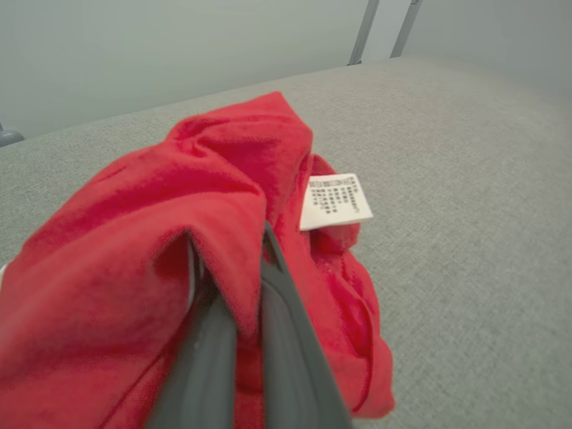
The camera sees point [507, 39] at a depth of 77.1 cm.
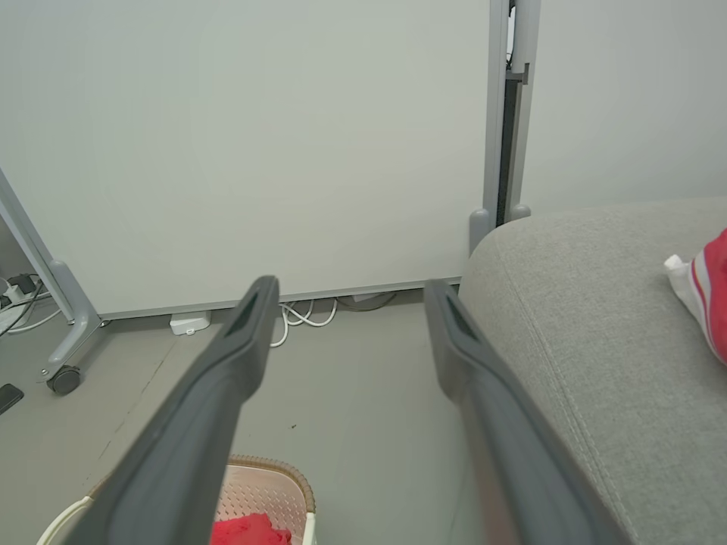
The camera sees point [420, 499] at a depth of 52.8 cm.
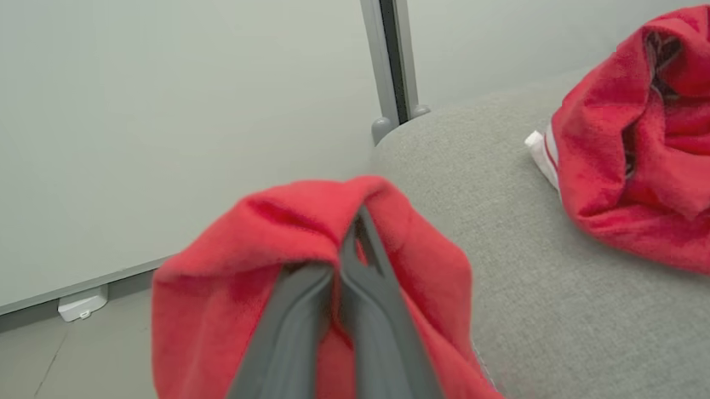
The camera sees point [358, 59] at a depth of 71.4 cm.
